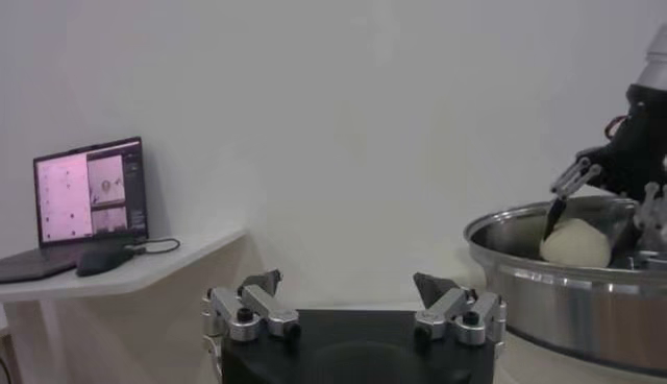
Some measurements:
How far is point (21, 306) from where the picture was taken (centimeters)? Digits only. 90.2
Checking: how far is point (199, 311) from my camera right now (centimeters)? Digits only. 88.7
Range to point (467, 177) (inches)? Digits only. 27.4
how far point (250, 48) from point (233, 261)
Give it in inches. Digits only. 20.1
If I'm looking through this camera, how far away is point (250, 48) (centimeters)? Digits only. 79.7
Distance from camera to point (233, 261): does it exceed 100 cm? No.
